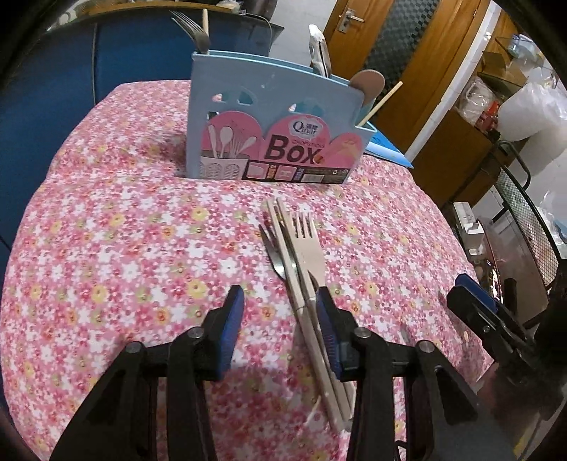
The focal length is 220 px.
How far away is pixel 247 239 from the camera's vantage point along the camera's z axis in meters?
0.161

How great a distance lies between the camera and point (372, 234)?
0.208 meters

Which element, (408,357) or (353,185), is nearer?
(408,357)

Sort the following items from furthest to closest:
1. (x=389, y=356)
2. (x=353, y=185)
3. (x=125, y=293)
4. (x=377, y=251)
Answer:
(x=353, y=185), (x=377, y=251), (x=125, y=293), (x=389, y=356)

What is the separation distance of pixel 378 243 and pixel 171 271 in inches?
7.31

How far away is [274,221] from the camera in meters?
0.175

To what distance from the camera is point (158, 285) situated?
121 mm

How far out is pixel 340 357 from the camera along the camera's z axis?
6.8 centimetres

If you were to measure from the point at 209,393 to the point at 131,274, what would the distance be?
0.089 meters

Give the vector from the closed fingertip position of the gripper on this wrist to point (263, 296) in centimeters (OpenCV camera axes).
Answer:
(-1.2, 0.4, 0.9)

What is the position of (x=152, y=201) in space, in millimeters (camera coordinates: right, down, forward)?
(-107, -29, 154)

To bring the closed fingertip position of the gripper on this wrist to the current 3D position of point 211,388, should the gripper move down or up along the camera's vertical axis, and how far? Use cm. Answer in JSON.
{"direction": "down", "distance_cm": 5.0}

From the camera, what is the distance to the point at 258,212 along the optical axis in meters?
0.181

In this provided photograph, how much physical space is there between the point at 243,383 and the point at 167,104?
0.363 meters

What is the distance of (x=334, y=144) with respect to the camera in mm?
194

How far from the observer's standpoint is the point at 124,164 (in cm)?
17.1

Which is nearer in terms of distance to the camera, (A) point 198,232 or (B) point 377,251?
(A) point 198,232

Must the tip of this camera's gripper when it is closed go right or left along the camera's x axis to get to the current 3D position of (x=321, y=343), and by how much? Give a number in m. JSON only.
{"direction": "right", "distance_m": 0.025}

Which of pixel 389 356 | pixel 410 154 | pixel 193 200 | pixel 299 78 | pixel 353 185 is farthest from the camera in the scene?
pixel 410 154

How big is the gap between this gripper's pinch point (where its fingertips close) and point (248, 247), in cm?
4.5

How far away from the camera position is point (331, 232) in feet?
0.629

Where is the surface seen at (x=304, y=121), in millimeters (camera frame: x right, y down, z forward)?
(18, -96, 164)

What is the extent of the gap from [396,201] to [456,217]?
355mm

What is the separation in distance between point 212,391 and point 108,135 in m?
0.286

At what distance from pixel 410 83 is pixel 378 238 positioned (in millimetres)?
1421

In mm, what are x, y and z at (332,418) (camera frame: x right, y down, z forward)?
(31, 112, 97)

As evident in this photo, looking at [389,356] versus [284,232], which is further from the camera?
[284,232]
